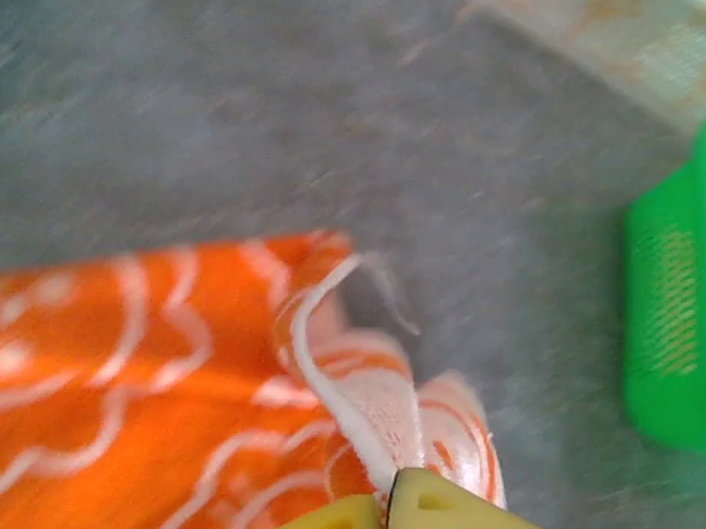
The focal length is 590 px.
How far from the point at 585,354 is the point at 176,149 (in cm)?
30.4

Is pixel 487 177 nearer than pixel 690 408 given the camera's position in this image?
No

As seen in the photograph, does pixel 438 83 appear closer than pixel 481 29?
Yes

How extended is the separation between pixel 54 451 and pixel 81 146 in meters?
0.149

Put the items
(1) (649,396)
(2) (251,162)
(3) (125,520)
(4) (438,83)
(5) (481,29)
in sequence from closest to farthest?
(3) (125,520) < (2) (251,162) < (1) (649,396) < (4) (438,83) < (5) (481,29)

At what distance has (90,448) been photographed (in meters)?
0.263

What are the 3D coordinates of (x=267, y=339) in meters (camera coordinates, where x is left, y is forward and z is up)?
(0.044, 0.309, -0.039)

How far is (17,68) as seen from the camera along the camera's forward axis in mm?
303

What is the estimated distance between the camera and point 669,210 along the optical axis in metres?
0.412

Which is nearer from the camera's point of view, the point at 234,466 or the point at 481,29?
the point at 234,466

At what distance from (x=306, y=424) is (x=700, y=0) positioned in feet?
1.501

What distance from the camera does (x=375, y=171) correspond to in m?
0.379

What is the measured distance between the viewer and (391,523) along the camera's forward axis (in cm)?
7.5

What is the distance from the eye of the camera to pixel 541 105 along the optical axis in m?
0.466

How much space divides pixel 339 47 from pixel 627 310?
283mm

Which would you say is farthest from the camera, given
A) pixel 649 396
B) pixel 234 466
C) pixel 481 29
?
pixel 481 29

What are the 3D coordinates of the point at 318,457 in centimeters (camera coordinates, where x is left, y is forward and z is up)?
(1.8, 30.5, -10.1)

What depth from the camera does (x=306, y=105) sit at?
14.58 inches

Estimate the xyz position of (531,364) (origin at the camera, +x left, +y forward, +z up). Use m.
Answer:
(-0.120, 0.389, -0.068)

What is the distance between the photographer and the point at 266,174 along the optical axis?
0.345 m

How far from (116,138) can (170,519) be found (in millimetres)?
192

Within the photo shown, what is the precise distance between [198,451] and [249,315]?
7.2cm

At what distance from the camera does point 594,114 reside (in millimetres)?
492
